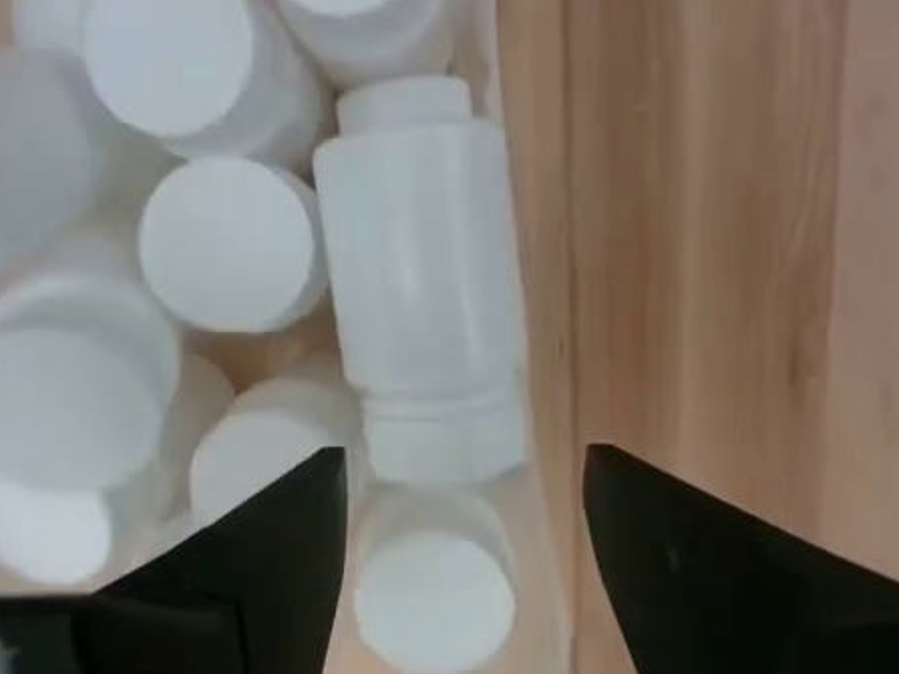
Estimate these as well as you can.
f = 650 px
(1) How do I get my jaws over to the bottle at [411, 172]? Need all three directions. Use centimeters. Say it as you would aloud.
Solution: one centimetre left, then five centimetres up, then three centimetres forward
